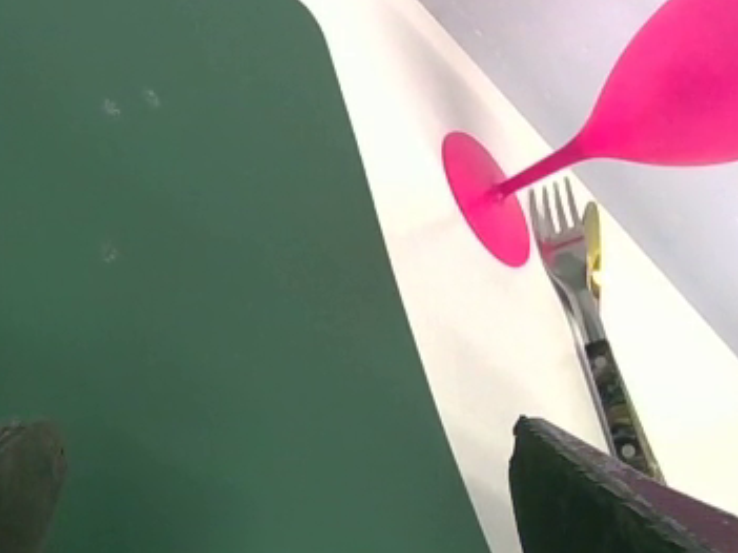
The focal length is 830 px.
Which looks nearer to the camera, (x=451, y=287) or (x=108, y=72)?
(x=108, y=72)

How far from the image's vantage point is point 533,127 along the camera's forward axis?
1.779ft

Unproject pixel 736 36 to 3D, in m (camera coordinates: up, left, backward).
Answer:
(0.089, -0.136, -0.330)

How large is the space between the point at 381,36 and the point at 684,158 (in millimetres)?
147

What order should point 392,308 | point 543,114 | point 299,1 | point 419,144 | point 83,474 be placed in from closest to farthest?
point 83,474 < point 392,308 < point 299,1 < point 419,144 < point 543,114

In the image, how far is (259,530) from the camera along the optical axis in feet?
0.647

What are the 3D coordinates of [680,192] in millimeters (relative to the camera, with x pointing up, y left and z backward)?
(58, -218, -616)

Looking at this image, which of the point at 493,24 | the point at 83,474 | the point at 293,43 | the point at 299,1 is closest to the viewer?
the point at 83,474

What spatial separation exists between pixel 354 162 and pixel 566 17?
9.84 inches

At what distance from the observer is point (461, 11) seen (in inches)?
19.64

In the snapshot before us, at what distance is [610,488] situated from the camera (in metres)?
0.107

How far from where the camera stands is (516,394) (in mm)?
352

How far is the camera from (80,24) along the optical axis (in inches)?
8.82

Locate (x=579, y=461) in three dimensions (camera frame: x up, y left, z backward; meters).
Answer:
(-0.026, -0.029, -0.118)

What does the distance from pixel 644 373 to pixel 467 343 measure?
217 mm

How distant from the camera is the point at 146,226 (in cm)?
21.0

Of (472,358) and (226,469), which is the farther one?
(472,358)

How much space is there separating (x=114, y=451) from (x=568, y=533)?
99mm

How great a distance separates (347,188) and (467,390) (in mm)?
89

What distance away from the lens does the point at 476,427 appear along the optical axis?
1.024 ft

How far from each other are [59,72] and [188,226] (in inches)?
2.02

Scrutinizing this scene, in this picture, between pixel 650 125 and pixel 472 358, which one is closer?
pixel 472 358

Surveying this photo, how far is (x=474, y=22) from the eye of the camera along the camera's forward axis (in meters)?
0.505
